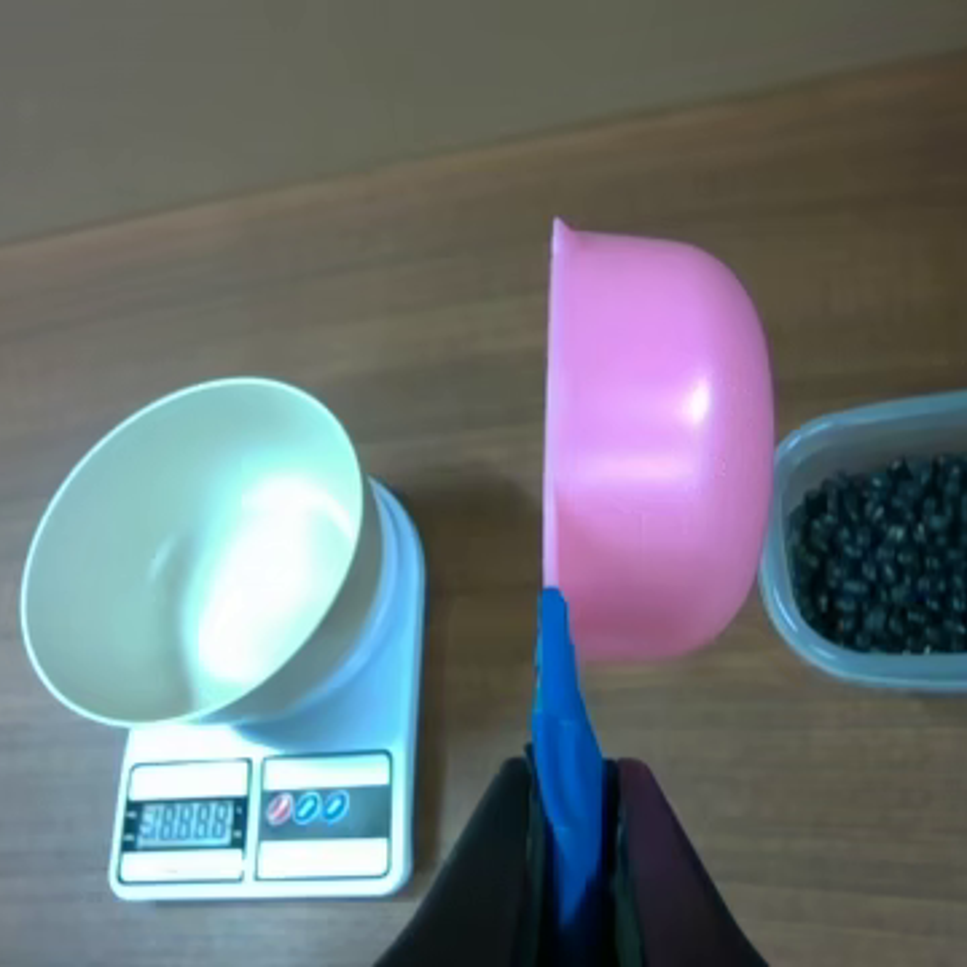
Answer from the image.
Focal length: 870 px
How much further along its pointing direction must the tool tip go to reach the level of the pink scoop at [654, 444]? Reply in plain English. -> For the fingertips to be even with the pink scoop at [654, 444], the arm must advance 3.1 cm.
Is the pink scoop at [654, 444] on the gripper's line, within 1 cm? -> no
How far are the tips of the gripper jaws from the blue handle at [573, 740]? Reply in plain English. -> The blue handle at [573, 740] sits 1.7 cm from the gripper's fingertips.
